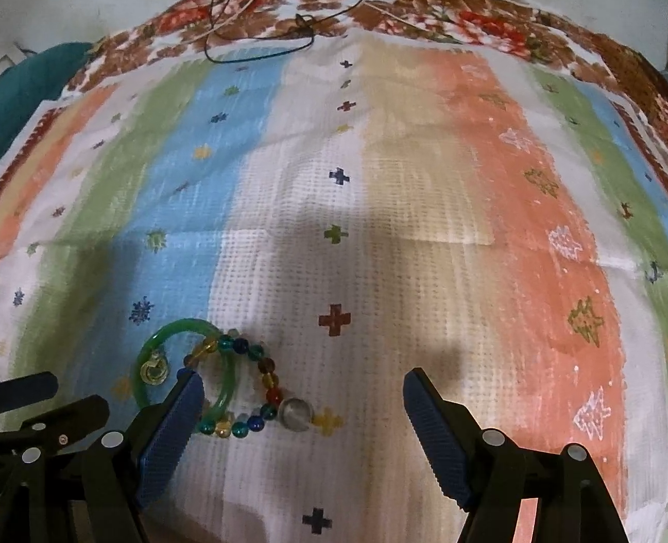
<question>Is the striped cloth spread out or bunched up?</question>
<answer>Spread out</answer>
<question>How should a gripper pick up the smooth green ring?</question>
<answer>Grip it gently by its rim, without squeezing hard, so it doesn't crack or slip.</answer>
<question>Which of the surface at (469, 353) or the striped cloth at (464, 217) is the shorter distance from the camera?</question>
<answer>When the surface at (469, 353) and the striped cloth at (464, 217) are compared by distance to the camera, the closer is the surface at (469, 353).</answer>
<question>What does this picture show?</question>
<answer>A black gripper is held over a colorful striped cloth on which a green ring and a multicolored beaded bracelet lie.</answer>
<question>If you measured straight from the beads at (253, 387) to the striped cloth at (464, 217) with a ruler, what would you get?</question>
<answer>The Euclidean distance from the beads at (253, 387) to the striped cloth at (464, 217) measures 0.185 m.</answer>
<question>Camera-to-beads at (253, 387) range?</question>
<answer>The distance between the lens and the beads at (253, 387) is 0.167 m.</answer>
